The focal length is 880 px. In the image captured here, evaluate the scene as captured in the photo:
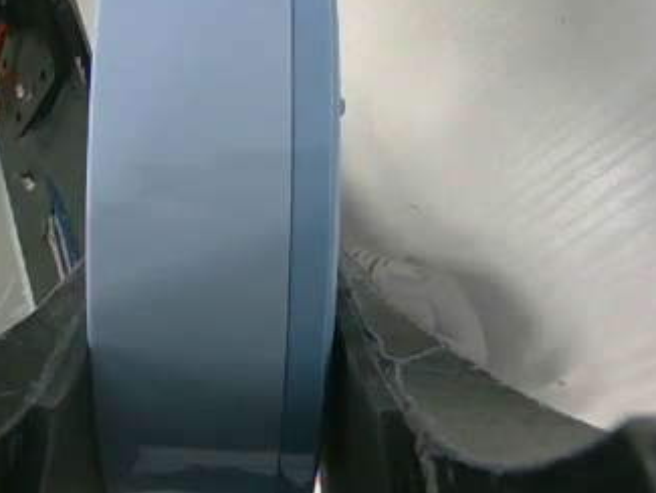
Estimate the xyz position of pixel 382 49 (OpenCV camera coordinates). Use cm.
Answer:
(1.8, -6.7, 29.4)

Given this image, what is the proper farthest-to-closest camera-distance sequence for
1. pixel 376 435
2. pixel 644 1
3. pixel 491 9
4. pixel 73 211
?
pixel 73 211
pixel 491 9
pixel 644 1
pixel 376 435

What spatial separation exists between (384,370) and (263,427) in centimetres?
2.0

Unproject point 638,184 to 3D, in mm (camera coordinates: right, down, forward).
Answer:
(79, -17, 234)

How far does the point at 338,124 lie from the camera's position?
0.098m

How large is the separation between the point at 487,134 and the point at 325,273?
0.582 feet

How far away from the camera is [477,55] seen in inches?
10.52

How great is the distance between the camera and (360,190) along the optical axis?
30.7cm

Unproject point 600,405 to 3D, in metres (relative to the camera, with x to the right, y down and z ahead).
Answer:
(0.071, 0.041, 0.246)

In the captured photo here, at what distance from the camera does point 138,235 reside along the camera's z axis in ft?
0.312

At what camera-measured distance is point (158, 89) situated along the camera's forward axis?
94 millimetres

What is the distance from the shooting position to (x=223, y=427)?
4.09 inches

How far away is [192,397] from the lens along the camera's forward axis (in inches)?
4.00

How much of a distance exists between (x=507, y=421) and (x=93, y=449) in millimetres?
53

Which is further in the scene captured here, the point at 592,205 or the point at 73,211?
the point at 73,211

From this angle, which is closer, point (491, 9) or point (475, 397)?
point (475, 397)

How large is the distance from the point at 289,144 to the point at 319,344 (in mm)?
23

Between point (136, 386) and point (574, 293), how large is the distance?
0.173m

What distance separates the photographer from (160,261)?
3.78 inches

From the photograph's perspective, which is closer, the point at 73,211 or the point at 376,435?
the point at 376,435

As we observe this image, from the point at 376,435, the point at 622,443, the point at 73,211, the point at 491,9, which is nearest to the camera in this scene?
the point at 622,443

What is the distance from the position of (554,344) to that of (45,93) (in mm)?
325

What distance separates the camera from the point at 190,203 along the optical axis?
0.095 meters
